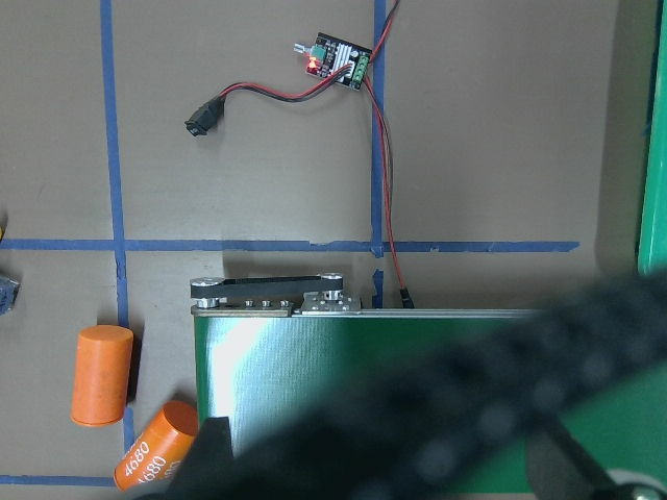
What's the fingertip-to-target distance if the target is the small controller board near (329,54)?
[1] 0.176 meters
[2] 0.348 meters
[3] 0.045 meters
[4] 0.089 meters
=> 2
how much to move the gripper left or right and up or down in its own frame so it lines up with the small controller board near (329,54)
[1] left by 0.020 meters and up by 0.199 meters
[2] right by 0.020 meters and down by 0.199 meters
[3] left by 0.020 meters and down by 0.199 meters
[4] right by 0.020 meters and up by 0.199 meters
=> 1
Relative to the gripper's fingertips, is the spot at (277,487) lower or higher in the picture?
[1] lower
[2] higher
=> 1
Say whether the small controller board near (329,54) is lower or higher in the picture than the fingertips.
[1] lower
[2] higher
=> 2
